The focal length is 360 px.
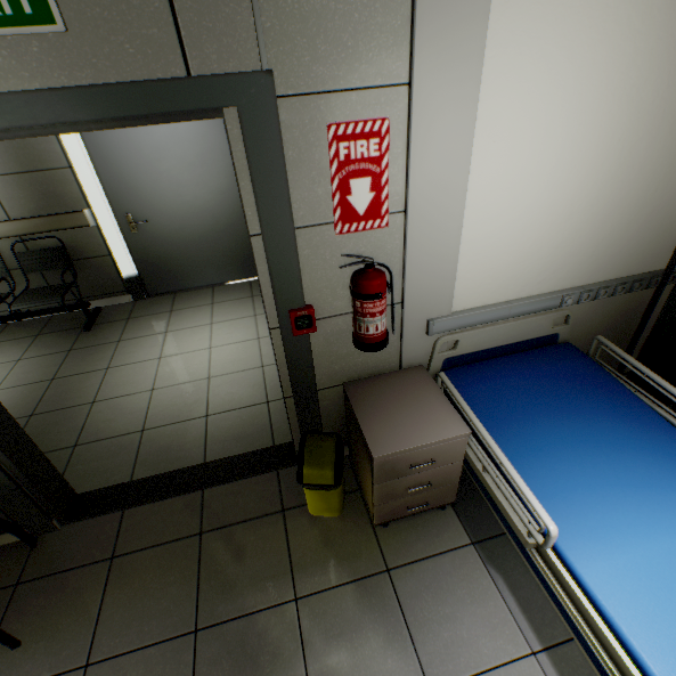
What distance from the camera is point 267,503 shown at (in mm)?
2300

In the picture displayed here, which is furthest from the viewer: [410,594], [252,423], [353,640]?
[252,423]

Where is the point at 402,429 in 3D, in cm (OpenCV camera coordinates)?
(33, 46, 183)

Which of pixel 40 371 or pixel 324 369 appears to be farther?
pixel 40 371

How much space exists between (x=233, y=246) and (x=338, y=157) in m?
3.54

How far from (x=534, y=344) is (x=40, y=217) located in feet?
16.5

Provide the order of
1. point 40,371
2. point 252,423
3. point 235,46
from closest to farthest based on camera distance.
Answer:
1. point 235,46
2. point 252,423
3. point 40,371

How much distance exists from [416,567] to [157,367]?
2886 mm

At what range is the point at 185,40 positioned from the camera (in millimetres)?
1215

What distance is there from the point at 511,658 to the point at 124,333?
14.3 ft

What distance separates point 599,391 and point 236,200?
13.6 ft

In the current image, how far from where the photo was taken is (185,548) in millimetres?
2098

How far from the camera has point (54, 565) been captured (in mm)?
2067

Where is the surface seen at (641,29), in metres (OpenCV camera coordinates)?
(1.27, -1.29, 1.56)

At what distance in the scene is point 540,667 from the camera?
1576mm

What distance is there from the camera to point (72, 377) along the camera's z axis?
11.6ft

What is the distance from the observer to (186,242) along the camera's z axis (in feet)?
15.0

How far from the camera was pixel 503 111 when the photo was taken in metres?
1.59

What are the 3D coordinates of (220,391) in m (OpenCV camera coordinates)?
(-1.04, 0.48, 3.21)

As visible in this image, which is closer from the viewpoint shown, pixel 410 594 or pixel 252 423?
pixel 410 594

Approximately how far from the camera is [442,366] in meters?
2.29

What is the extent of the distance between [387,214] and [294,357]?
0.87 metres

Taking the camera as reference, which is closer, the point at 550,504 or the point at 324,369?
the point at 550,504
